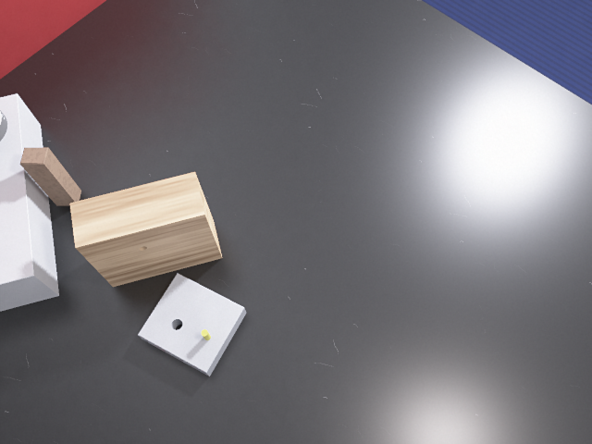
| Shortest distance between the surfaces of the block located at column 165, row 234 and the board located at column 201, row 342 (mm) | 9 mm |
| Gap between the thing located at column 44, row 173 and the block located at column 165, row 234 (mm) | 53 mm |
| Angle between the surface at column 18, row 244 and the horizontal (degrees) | 0° |
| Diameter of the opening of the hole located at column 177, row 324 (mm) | 9 mm |
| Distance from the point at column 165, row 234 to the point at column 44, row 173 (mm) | 126 mm |
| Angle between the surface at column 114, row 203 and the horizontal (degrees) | 0° |
